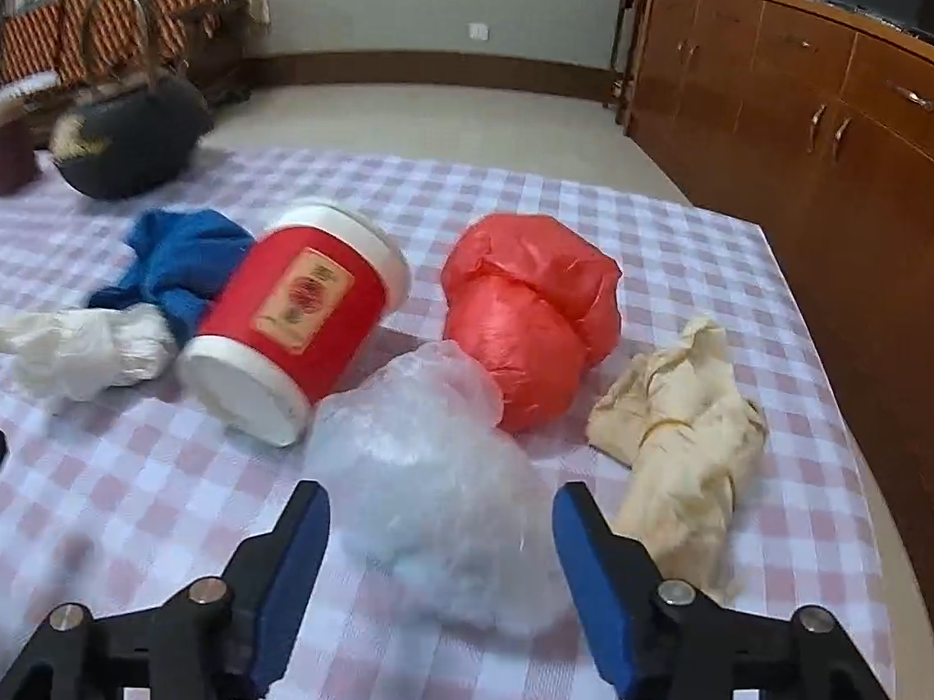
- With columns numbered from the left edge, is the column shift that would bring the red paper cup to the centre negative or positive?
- Positive.
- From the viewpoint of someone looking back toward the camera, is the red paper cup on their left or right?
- Right.
